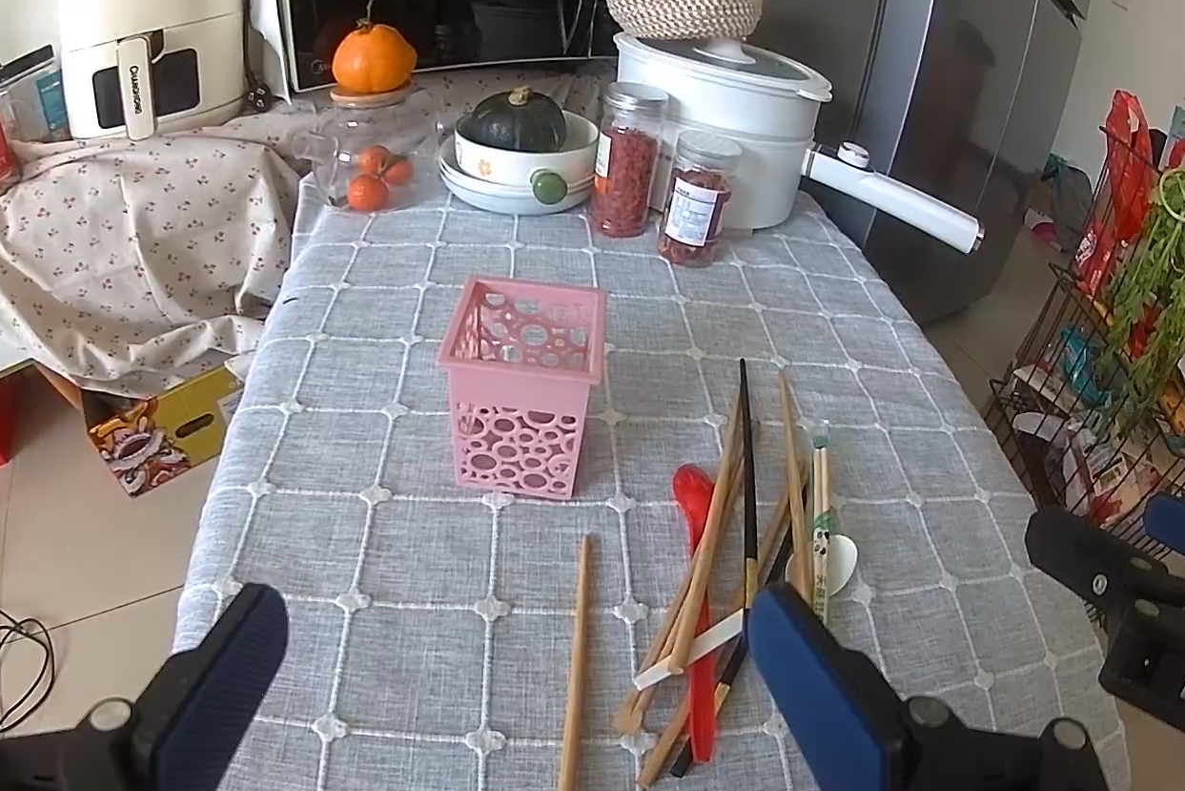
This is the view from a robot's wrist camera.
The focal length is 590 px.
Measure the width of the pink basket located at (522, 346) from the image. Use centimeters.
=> The pink basket located at (522, 346) has a width of 6.7 centimeters.
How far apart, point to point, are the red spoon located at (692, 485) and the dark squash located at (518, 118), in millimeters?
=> Going straight from the red spoon located at (692, 485) to the dark squash located at (518, 118) covers 393 millimeters.
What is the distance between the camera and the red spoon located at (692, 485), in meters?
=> The depth of the red spoon located at (692, 485) is 0.339 meters.
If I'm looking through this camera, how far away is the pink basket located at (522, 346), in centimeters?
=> In this image, the depth of the pink basket located at (522, 346) is roughly 33.3 centimeters.
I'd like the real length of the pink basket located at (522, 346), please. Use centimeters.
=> Physically, the pink basket located at (522, 346) is about 11.7 centimeters in length.
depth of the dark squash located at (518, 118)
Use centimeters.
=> From the viewpoint of this photo, the dark squash located at (518, 118) is 51.6 centimeters away.
